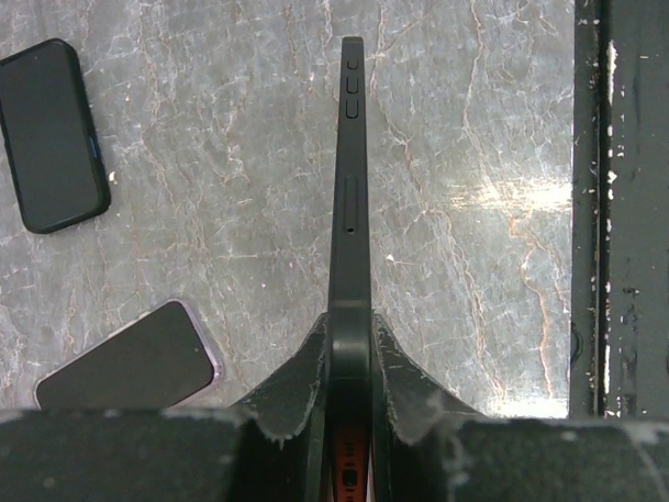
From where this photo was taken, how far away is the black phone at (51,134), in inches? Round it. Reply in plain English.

The camera sees the black phone at (51,134) at a depth of 15 inches.

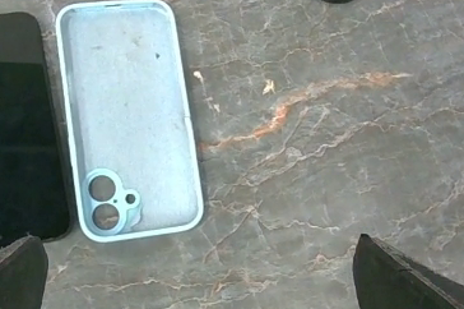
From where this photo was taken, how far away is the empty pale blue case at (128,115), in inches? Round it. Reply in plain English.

The camera sees the empty pale blue case at (128,115) at a depth of 14 inches.

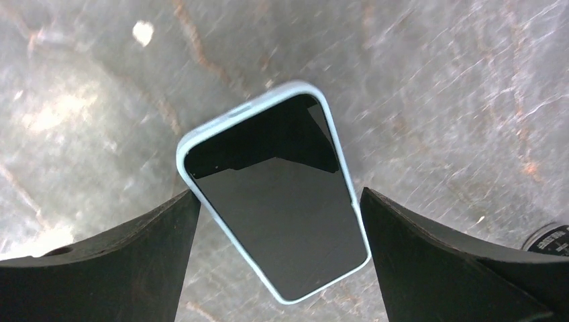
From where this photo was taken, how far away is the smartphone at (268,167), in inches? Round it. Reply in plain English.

The camera sees the smartphone at (268,167) at a depth of 6 inches.

